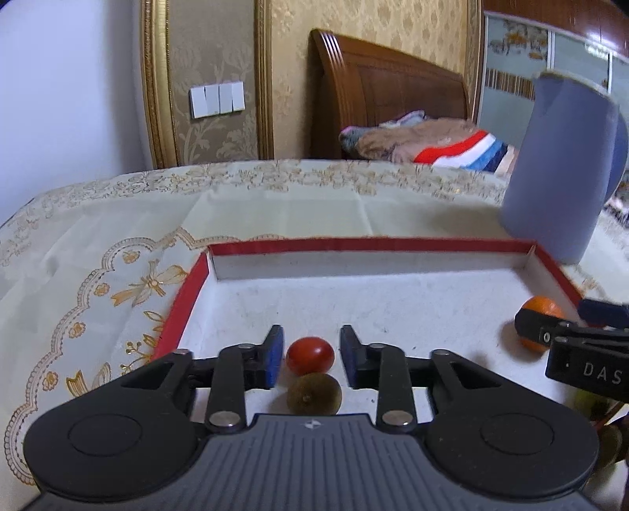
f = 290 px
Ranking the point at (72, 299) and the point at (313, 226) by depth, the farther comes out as the point at (313, 226).
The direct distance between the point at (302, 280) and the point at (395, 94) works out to 54 inches.
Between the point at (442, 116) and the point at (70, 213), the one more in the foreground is the point at (70, 213).
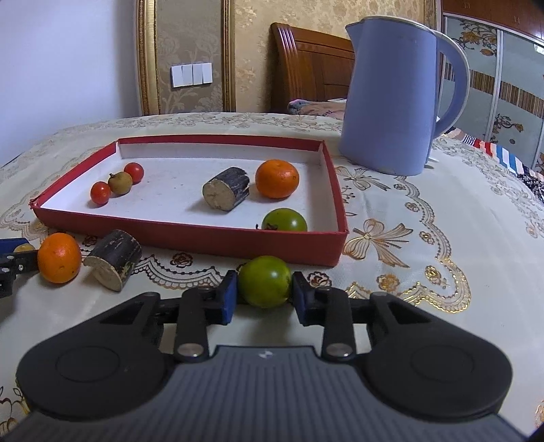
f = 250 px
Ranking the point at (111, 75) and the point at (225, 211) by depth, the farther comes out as the point at (111, 75).
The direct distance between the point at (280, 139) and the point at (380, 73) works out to 7 inches.
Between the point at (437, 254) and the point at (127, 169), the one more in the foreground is the point at (437, 254).
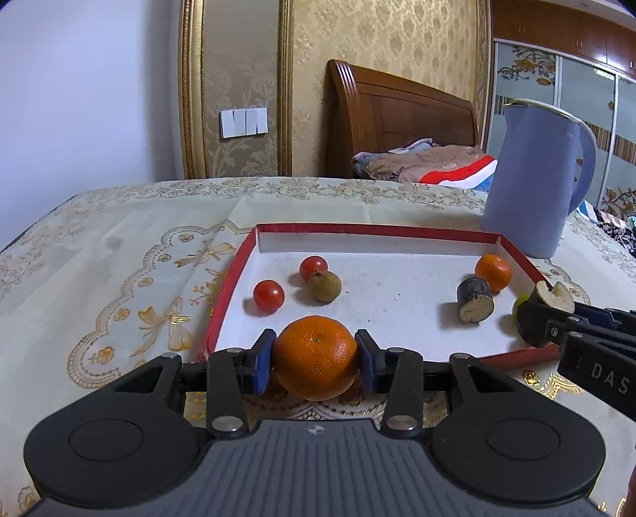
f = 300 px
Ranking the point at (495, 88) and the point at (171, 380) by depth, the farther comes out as the point at (495, 88).
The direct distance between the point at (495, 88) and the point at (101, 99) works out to 150 inches.
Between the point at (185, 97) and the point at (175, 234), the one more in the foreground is the point at (175, 234).
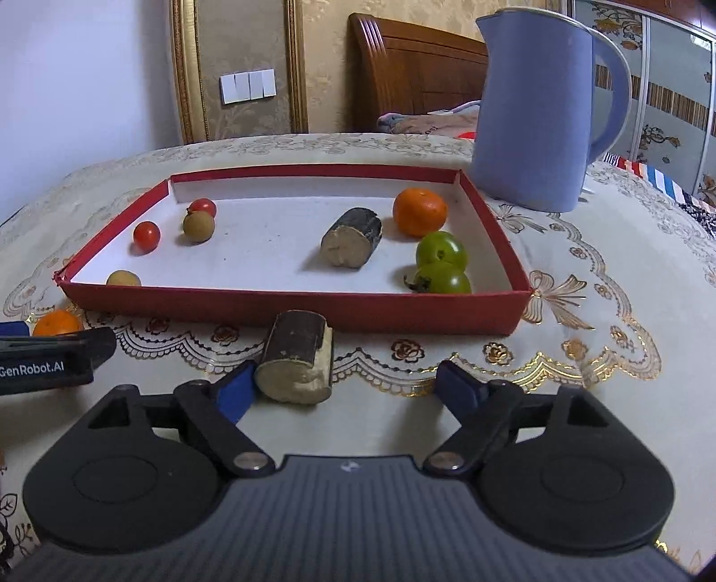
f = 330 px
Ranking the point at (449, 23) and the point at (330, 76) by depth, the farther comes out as the point at (449, 23).
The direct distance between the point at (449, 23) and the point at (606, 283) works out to 65 inches.
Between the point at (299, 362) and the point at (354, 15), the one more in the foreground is the point at (299, 362).
